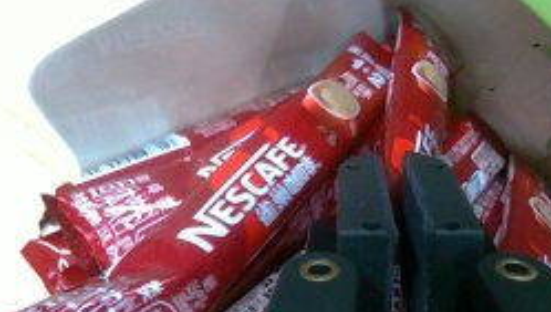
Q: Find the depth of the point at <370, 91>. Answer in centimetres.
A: That's 14.4cm.
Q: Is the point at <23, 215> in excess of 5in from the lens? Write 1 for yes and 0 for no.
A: 1
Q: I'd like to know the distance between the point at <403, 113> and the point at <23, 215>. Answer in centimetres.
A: They're about 15.9cm apart.
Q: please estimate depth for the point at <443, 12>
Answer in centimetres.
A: Roughly 16.2cm.
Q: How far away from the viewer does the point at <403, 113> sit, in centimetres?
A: I'd say 12.2cm.
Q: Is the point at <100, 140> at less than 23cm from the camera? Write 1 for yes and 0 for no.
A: 1
